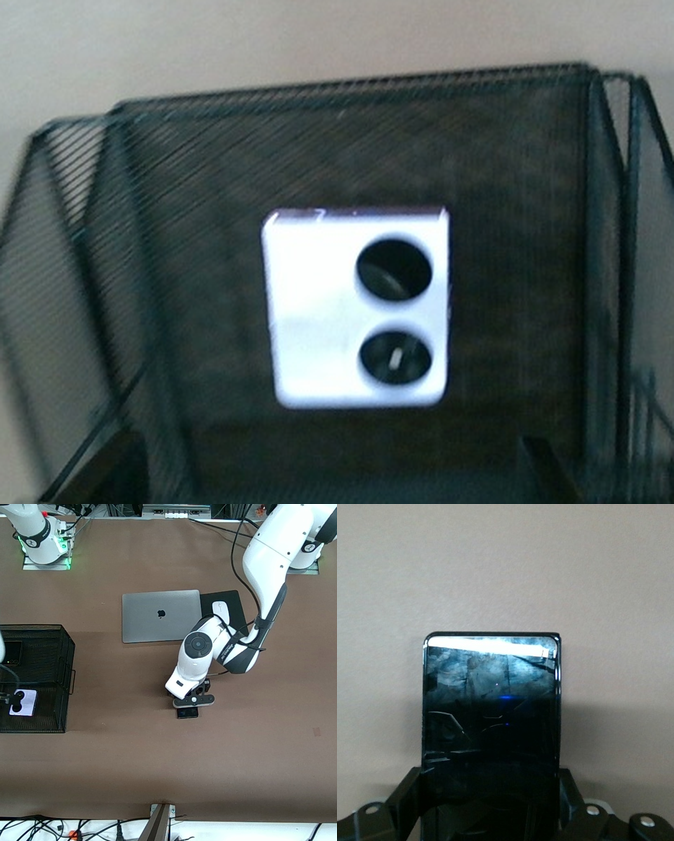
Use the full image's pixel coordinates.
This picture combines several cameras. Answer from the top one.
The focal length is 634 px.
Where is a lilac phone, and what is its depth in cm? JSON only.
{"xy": [353, 305], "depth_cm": 26.3}
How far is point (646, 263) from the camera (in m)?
0.256
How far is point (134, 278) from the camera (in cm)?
32.6
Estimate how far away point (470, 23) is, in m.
0.310
